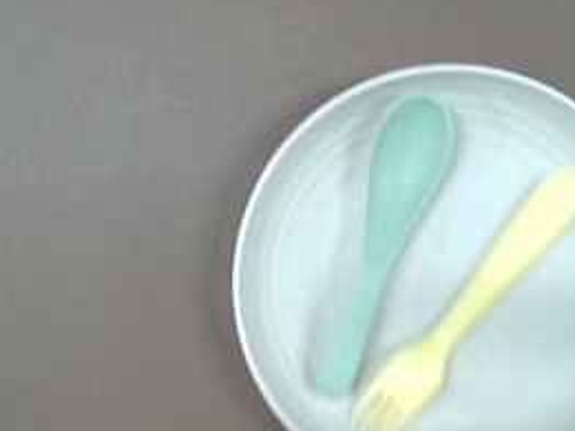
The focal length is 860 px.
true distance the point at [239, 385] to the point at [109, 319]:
72 millimeters
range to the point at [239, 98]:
417 millimeters
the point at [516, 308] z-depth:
408 millimeters
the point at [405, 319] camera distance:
412 millimeters
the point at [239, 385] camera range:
419 millimeters
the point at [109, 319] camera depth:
421 millimeters
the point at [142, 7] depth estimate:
418 millimeters
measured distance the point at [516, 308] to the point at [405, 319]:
54 millimeters
